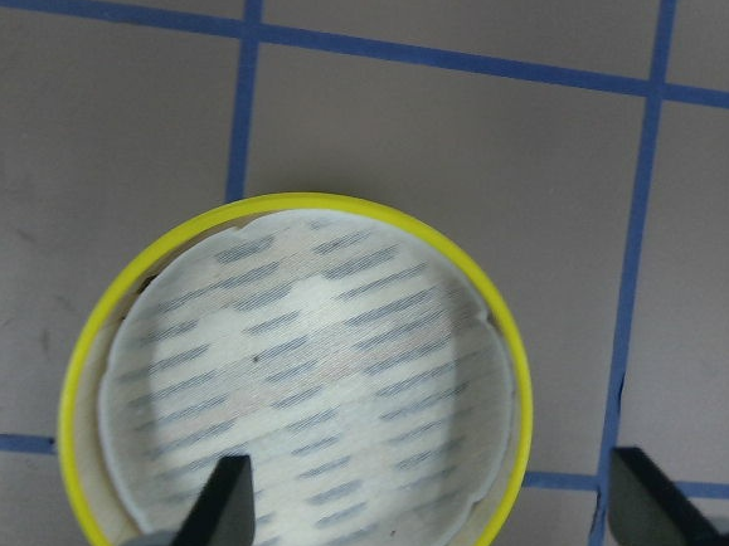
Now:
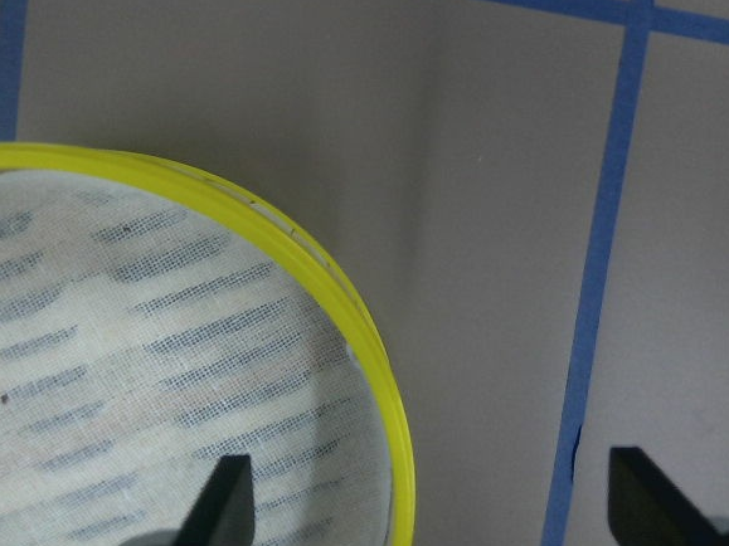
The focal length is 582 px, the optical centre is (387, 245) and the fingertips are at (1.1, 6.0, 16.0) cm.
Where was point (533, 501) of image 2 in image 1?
[592, 428]
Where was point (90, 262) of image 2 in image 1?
[311, 266]
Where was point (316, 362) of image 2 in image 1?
[455, 329]
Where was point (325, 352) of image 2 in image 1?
[461, 321]
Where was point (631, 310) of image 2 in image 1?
[655, 291]
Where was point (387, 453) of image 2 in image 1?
[509, 383]
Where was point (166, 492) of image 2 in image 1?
[358, 420]
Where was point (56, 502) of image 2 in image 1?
[285, 430]
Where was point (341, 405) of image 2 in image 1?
[472, 357]
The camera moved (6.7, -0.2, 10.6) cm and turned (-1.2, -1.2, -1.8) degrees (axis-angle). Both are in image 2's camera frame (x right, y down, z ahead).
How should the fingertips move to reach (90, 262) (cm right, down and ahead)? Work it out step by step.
Same point in image 1: (311, 266)
Lens distortion: small
With the camera's turn undone = (311, 266) rotated by (1.2, 1.2, 1.8) degrees = (323, 252)
Disparity in x = 323 - 90 = 233 px
Pixels from centre = 323 - 387 = -64 px
Depth = (focal length · move right - pixels from centre · move ahead) / disparity = (582 · 6.7 - (-64) · 10.6) / 233 = (3899.4 - (-678.4)) / 233 = 4577.8 / 233 = 19.6 cm
Right of the camera = (x - centre x) · depth / focal length = (90 - 387) · 19.6 / 582 = -10.0 cm
Down from the camera = (y - centre y) · depth / focal length = (262 - 245) · 19.6 / 582 = 0.6 cm
From the fingertips = (right, down, depth) - fingertips = (-10.0, 0.6, 19.6) - (1.1, 6.0, 16.0) = (-11.1, -5.4, 3.6) cm
Between the fingers? no
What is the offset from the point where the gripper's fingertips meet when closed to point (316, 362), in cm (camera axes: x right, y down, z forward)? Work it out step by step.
Same point in image 1: (455, 329)
Lens distortion: small
With the camera's turn undone = (455, 329) rotated by (1.2, 1.2, 1.8) degrees = (465, 319)
Disparity in x = 465 - 316 = 149 px
Pixels from centre = 465 - 387 = 78 px
Depth = (focal length · move right - pixels from centre · move ahead) / disparity = (582 · 6.7 - 78 · 10.6) / 149 = (3899.4 - 826.8) / 149 = 3072.6 / 149 = 20.6 cm
Right of the camera = (x - centre x) · depth / focal length = (316 - 387) · 20.6 / 582 = -2.5 cm
Down from the camera = (y - centre y) · depth / focal length = (362 - 245) · 20.6 / 582 = 4.1 cm
From the fingertips = (right, down, depth) - fingertips = (-2.5, 4.1, 20.6) - (1.1, 6.0, 16.0) = (-3.6, -1.9, 4.6) cm
Between the fingers? no
